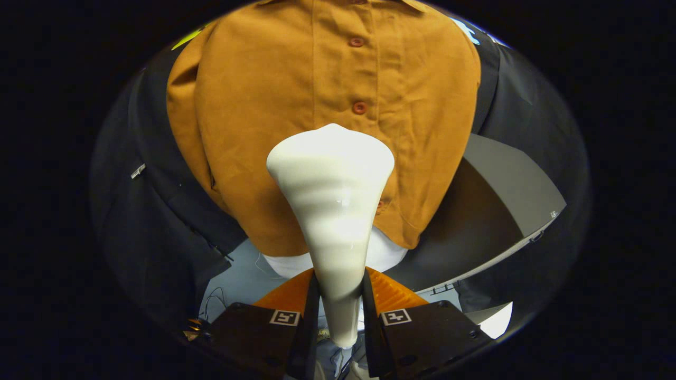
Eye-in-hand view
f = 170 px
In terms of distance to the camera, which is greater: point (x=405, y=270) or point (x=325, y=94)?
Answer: Point (x=405, y=270).
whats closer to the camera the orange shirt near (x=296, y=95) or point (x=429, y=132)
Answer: The orange shirt near (x=296, y=95), I think.
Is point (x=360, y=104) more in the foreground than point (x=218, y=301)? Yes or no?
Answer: yes
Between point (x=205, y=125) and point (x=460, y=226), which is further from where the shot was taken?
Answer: It would be point (x=460, y=226).
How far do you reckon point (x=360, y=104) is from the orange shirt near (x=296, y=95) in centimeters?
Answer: About 7 cm apart.
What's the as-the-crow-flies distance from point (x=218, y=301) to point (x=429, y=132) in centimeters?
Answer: That's roughly 123 cm.
